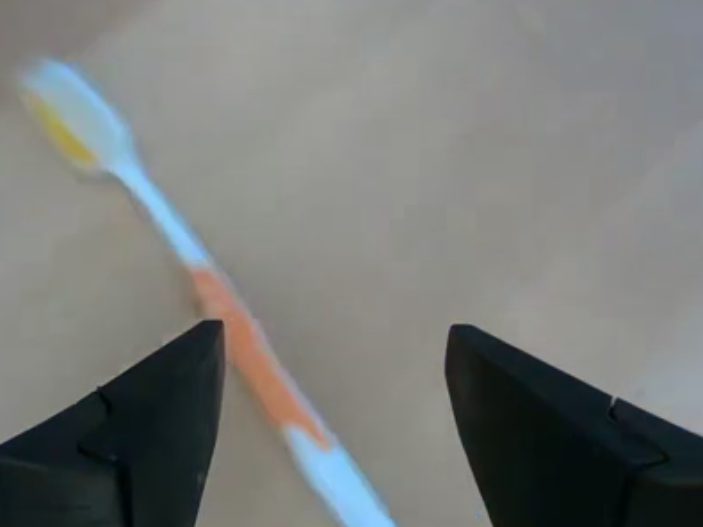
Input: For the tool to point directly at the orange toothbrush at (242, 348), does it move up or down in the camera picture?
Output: down
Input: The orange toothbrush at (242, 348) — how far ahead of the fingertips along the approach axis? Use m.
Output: 0.046
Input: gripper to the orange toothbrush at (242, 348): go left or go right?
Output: left
